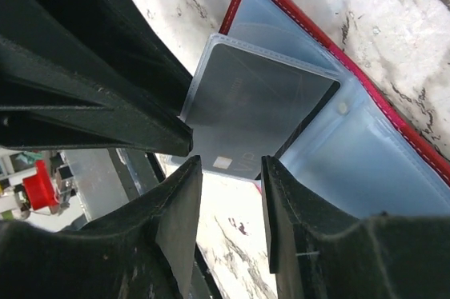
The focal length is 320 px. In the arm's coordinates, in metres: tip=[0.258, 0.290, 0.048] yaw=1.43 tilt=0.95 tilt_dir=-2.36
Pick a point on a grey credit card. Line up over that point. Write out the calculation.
Grey credit card: at (259, 96)
Spot straight below the gripper: (250, 155)
Gap right in the image ≈ 0.012 m
Gap up in the image ≈ 0.034 m
Image right, in the arm's axes = (cos(yaw), sin(yaw)) = (cos(1.43), sin(1.43)) = (0.140, 0.990)
Image up, in the arm's axes = (-sin(yaw), cos(yaw)) = (-0.990, 0.140)
Move = gap right × image right + gap up × image up = 0.012 × (0.140, 0.990) + 0.034 × (-0.990, 0.140) = (-0.032, 0.017) m
Target = tip + move = (0.258, 0.290) + (-0.032, 0.017) = (0.226, 0.307) m
Distance to move = √((-0.032)² + 0.017²) = 0.036 m
Lined up already (within 0.02 m)? 0.036 ≥ 0.02, so no
